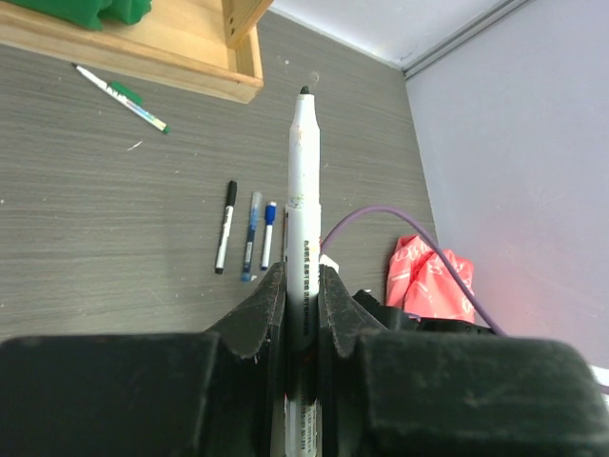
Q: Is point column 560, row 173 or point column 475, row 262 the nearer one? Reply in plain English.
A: Comparing point column 560, row 173 and point column 475, row 262, the smaller distance from the camera belongs to point column 560, row 173.
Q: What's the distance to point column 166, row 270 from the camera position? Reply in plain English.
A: The distance from the camera to point column 166, row 270 is 474 mm.
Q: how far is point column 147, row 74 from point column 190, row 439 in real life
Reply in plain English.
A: The 3D distance between point column 190, row 439 and point column 147, row 74 comes to 564 mm.
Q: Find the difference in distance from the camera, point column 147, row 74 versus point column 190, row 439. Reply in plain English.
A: Depth-wise, point column 147, row 74 exceeds point column 190, row 439 by 471 mm.
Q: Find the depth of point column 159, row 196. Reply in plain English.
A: The estimated depth of point column 159, row 196 from the camera is 490 mm.
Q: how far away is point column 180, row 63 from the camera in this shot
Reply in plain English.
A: The camera is separated from point column 180, row 63 by 499 mm.
